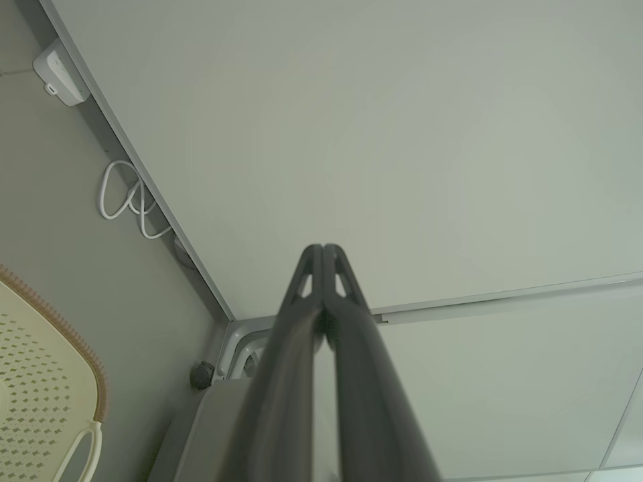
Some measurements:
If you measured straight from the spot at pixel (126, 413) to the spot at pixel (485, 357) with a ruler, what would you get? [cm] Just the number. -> 91.7
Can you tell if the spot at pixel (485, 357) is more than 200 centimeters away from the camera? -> No
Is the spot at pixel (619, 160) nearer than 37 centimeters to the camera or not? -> No
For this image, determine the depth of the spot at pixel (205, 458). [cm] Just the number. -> 57.0
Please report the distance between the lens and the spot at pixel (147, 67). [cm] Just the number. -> 55.4
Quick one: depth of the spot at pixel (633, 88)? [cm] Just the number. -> 51.6
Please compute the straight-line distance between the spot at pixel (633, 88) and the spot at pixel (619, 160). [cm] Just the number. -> 13.7
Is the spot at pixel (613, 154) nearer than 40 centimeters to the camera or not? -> No
